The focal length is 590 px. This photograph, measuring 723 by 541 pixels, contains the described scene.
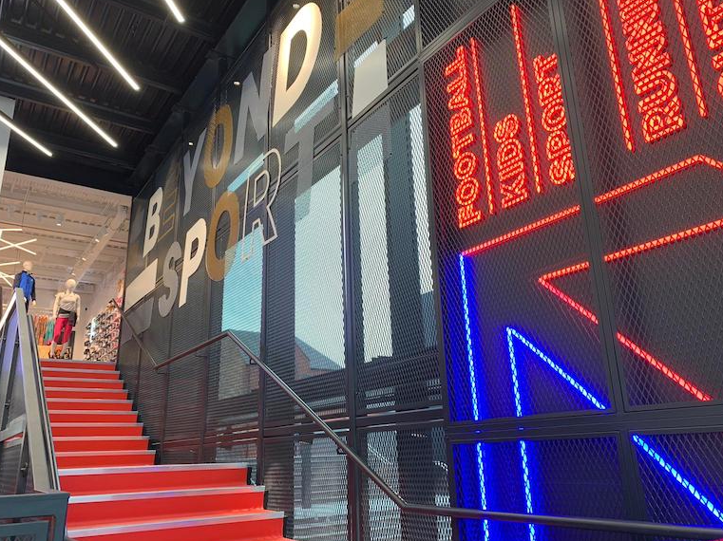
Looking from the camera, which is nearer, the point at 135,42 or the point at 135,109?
the point at 135,42

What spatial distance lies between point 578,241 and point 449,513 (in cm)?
130

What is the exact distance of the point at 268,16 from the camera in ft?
20.5

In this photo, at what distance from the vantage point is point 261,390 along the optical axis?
4804 millimetres

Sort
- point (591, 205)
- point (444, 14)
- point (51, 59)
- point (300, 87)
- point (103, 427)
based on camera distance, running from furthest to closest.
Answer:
point (51, 59) → point (103, 427) → point (300, 87) → point (444, 14) → point (591, 205)

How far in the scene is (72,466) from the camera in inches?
187

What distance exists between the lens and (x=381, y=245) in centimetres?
382

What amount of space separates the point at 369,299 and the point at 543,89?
5.49 ft

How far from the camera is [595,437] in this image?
2.38 m

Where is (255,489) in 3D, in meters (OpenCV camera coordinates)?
(-0.81, 1.66, 4.44)

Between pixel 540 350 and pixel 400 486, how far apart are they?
1.21 metres

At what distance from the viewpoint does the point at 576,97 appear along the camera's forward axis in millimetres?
2702

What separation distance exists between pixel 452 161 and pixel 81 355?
1769 centimetres

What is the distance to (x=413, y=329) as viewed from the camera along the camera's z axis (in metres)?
3.43

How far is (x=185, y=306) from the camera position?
6985 millimetres

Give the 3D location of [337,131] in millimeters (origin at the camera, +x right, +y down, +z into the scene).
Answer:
(-182, -1066, 4517)

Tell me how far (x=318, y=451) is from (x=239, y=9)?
16.5 feet

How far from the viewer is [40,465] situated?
2021 mm

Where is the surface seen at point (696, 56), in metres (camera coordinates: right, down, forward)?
(1.28, -0.82, 2.27)

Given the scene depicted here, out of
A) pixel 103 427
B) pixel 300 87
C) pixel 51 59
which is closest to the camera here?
pixel 300 87

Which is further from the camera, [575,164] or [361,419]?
[361,419]

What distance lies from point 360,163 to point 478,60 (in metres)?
1.18

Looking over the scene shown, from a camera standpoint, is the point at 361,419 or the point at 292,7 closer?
the point at 361,419
